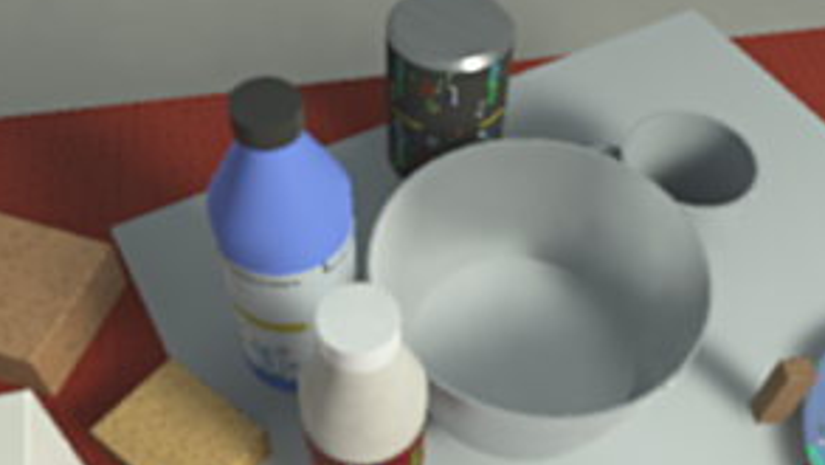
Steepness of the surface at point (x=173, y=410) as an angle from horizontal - 0 degrees
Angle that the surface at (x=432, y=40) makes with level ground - 1 degree
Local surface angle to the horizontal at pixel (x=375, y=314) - 0 degrees
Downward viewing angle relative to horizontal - 51 degrees
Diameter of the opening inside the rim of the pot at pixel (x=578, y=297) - 6.5 in
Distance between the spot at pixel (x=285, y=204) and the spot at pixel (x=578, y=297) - 8.3 in
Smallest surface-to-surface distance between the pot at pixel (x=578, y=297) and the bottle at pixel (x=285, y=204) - 0.3 in
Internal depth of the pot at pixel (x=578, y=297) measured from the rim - 3.2 in
